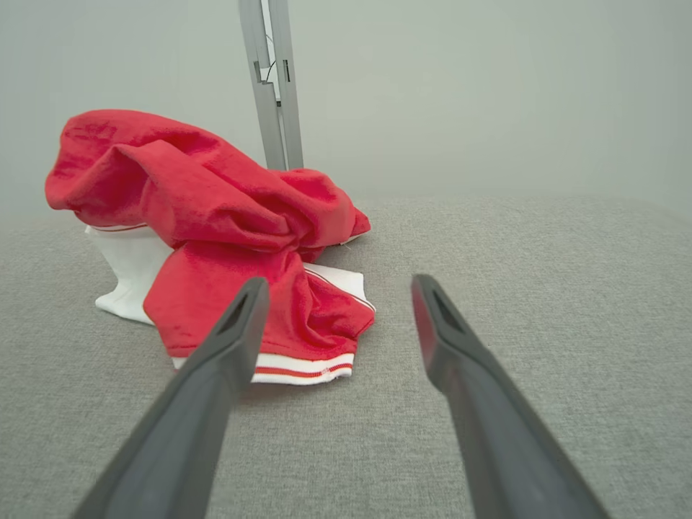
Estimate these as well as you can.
**Question:** How far is the garment @ (225,230) from me, looking through this camera in meters? Number only.
**Answer:** 0.200

**Question:** Estimate the camera's range to the spot at pixel (634,58). [meters] Number only.
**Answer:** 0.598

**Question:** What's the distance to the spot at pixel (509,184) from the camera position in meters? Number only.
**Answer:** 0.727

**Question:** Tell me the distance from the viewpoint to the spot at pixel (531,251). [meters] Number only.
**Answer:** 0.330

**Question:** What's the range from the camera to the spot at pixel (24,230) in meters? Number only.
**Answer:** 0.410

**Question:** The spot at pixel (21,268) further away than the spot at pixel (277,89)? Return a boolean.
**Answer:** false

